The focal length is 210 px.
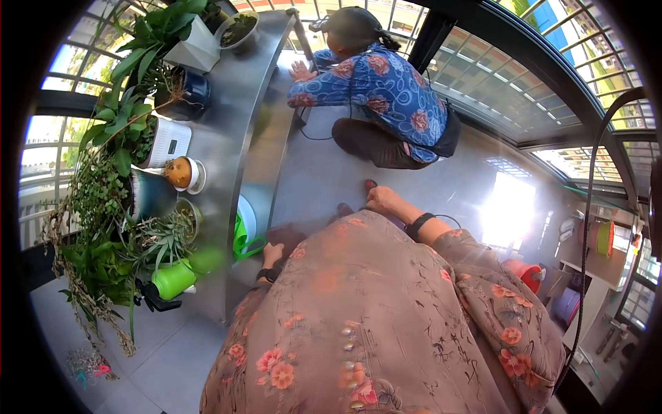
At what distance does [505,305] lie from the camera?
134 millimetres

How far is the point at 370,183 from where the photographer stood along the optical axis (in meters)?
1.318

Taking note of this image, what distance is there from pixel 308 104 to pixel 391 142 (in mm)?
370

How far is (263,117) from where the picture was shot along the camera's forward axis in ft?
2.967

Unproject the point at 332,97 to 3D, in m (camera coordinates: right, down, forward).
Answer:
(-0.030, -0.368, 0.628)

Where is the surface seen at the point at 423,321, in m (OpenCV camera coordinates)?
(0.073, 0.100, 0.162)

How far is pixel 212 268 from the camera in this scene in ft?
1.953

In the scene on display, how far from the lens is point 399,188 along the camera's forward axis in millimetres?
1315

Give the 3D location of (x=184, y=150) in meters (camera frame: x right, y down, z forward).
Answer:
(-0.515, -0.195, 0.535)

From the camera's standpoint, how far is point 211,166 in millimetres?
573

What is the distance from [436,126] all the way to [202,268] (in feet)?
3.372

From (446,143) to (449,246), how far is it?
0.609m

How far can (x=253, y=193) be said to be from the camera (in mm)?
1061

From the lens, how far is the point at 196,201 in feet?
1.889

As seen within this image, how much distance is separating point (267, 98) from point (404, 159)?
68.3 centimetres

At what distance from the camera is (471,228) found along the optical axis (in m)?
1.300

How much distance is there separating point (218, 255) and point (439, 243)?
2.043 ft

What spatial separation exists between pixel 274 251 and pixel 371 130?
1.959 ft
